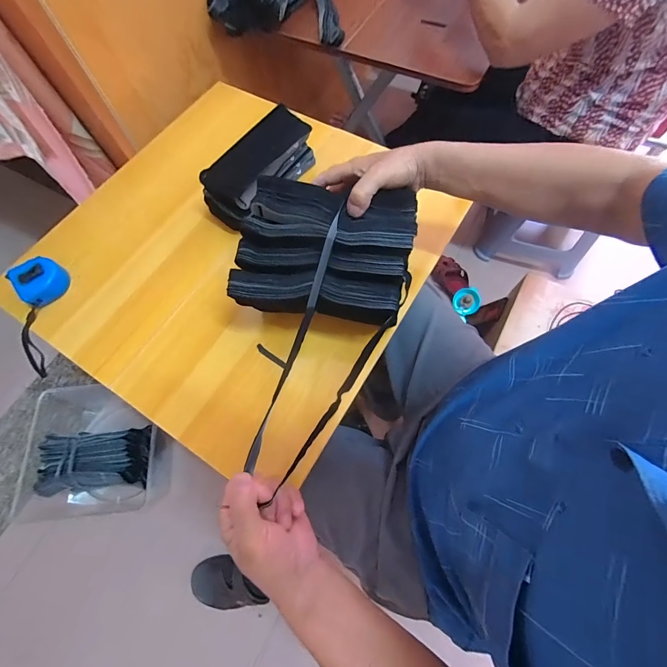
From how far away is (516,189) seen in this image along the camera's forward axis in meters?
0.385

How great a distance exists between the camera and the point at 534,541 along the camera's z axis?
21.4cm

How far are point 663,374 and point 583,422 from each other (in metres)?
0.054

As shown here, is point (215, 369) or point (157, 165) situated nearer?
point (215, 369)

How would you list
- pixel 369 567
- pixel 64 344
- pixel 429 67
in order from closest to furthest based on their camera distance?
pixel 369 567, pixel 64 344, pixel 429 67

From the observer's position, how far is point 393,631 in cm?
30.6

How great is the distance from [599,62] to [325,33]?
0.506 meters

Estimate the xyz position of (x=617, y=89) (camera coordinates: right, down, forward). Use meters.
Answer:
(0.497, -0.427, 0.588)

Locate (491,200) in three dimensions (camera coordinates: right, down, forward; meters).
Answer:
(0.192, -0.161, 0.408)

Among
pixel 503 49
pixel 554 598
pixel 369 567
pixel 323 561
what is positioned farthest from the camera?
pixel 503 49

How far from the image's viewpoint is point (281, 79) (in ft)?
3.318

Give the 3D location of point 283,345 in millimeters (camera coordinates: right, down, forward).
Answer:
(-71, 18, 484)

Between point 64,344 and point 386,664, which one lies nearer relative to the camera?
point 386,664

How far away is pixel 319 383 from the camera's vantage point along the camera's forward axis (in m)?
0.469

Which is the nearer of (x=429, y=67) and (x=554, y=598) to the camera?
(x=554, y=598)

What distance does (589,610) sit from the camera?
17.1 cm

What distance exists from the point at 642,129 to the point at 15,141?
1.233 metres

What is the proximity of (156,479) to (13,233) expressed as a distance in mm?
1209

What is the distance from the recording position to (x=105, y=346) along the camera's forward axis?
0.495 meters

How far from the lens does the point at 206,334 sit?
49.0 cm

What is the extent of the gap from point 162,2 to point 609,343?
895 millimetres

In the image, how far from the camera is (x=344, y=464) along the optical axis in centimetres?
53.8

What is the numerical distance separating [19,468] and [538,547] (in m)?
1.213
